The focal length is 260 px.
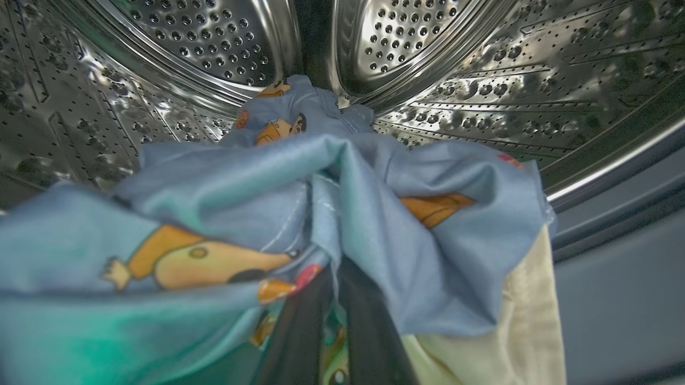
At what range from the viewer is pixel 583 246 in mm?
113

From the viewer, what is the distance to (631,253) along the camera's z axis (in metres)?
0.102

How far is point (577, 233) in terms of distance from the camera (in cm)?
11.7

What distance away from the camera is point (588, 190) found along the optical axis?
0.122m

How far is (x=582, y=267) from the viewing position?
0.110 m

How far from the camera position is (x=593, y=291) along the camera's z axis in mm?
105

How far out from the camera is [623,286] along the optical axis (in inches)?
3.94

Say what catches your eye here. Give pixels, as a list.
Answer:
- blue bear-printed clothes (300, 214)

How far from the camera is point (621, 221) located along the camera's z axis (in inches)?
4.27
